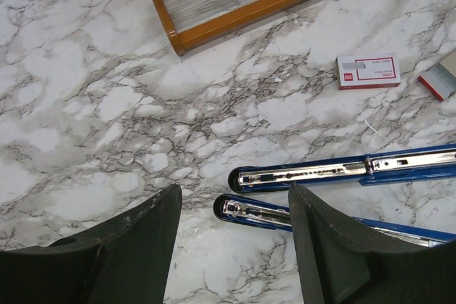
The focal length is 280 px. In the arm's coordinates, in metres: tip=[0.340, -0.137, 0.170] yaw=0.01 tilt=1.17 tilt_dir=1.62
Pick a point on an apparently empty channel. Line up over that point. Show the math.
Apparently empty channel: pixel (307, 171)
Where the gripper would land: (252, 211)
Error right in the picture ~ 0.056 m
Error up in the picture ~ 0.038 m
Picture right, in the arm's axes = (cos(yaw), sin(yaw)) = (cos(0.01), sin(0.01)) = (1.000, 0.010)
Picture up, in the arm's axes = (-sin(yaw), cos(yaw)) = (-0.010, 1.000)
Move = error right * picture right + error up * picture up = 0.056 * (1.000, 0.010) + 0.038 * (-0.010, 1.000) = (0.056, 0.039) m
New position = tip + move = (0.340, -0.137) + (0.056, 0.039) = (0.396, -0.098) m
Distance to move = sqrt(0.056**2 + 0.039**2) = 0.068 m
Lined up to begin with (within 0.02 m)? 0.068 >= 0.02, so no
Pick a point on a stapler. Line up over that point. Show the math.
Stapler: pixel (371, 166)
Where the gripper would land: (252, 211)
Error right in the picture ~ 0.120 m
Error up in the picture ~ 0.043 m
Picture right, in the arm's axes = (cos(yaw), sin(yaw)) = (cos(0.01), sin(0.01)) = (1.000, 0.010)
Picture up, in the arm's axes = (-sin(yaw), cos(yaw)) = (-0.010, 1.000)
Move = error right * picture right + error up * picture up = 0.120 * (1.000, 0.010) + 0.043 * (-0.010, 1.000) = (0.120, 0.044) m
New position = tip + move = (0.340, -0.137) + (0.120, 0.044) = (0.460, -0.093) m
Distance to move = sqrt(0.120**2 + 0.044**2) = 0.128 m
Lined up to begin with (within 0.02 m)? 0.128 >= 0.02, so no
